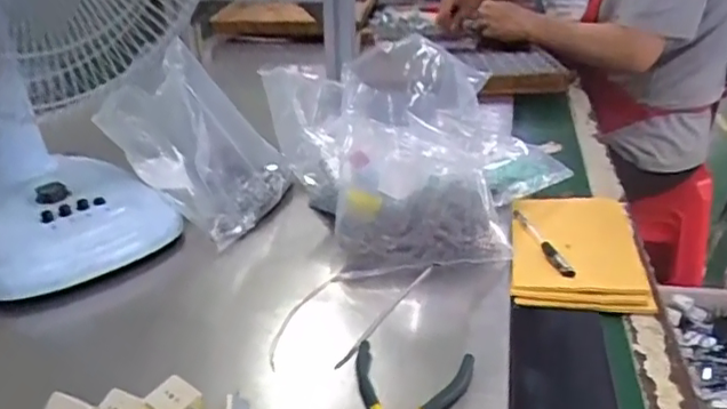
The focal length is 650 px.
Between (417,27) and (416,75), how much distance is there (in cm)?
104.6

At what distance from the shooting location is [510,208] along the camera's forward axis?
76.1cm

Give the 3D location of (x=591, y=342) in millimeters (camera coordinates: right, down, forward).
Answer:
(194, 117, 554)

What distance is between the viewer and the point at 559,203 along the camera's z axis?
791 mm

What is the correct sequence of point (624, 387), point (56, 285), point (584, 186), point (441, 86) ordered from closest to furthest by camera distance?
point (624, 387) < point (56, 285) < point (441, 86) < point (584, 186)

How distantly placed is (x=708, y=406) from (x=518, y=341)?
54.7 centimetres

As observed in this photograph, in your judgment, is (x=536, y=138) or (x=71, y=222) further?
(x=536, y=138)

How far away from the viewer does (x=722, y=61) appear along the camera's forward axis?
4.990 feet

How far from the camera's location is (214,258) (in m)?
0.73

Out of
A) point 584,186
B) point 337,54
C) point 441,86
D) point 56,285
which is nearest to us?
point 56,285

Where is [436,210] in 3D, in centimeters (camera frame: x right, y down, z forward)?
(7.1, 0.6, 64.1)

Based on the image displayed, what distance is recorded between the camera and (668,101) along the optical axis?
54.11 inches

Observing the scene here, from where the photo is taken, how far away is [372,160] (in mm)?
741

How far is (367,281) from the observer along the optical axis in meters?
0.64

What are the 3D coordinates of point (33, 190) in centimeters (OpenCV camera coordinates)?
(-34.7, -1.5, 68.8)

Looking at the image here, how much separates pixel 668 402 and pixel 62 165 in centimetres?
66.1

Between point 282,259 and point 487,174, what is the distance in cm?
26.5

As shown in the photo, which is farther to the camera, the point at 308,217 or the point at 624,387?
the point at 308,217

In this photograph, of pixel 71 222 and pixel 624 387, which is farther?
pixel 71 222

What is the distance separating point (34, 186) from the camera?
69.6 cm

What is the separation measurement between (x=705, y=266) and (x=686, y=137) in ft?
2.35

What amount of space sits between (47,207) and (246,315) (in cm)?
23.7

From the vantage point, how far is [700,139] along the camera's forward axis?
58.14 inches
